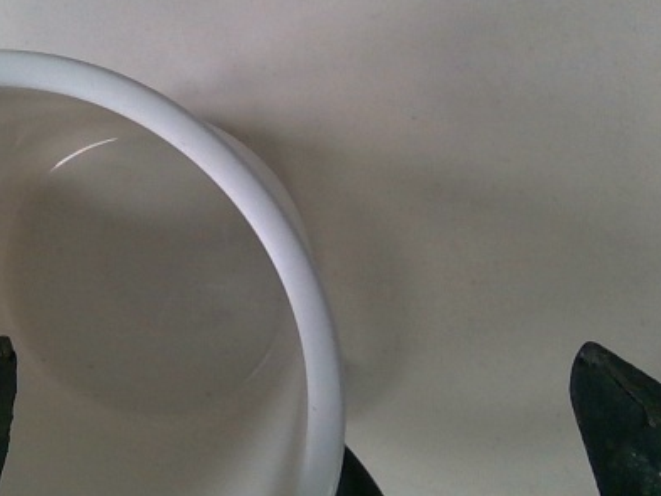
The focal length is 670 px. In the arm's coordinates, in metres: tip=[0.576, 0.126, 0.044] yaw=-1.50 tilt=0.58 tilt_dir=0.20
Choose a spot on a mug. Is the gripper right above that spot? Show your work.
Mug: pixel (132, 441)
Going straight down, the gripper lands at: (292, 360)
Gap right in the image ≈ -0.040 m
Gap up in the image ≈ -0.032 m
Image right, in the arm's axes = (cos(yaw), sin(yaw)) = (cos(-1.50), sin(-1.50)) = (0.071, -0.997)
Image up, in the arm's axes = (-sin(yaw), cos(yaw)) = (0.997, 0.071)
Move = gap right × image right + gap up × image up = -0.040 × (0.071, -0.997) + (-0.032) × (0.997, 0.071) = (-0.035, 0.038) m
Target = tip + move = (0.576, 0.126) + (-0.035, 0.038) = (0.541, 0.164) m
Distance to move = √((-0.035)² + 0.038²) = 0.052 m
Lined up (within 0.02 m)? 0.052 ≥ 0.02, so no
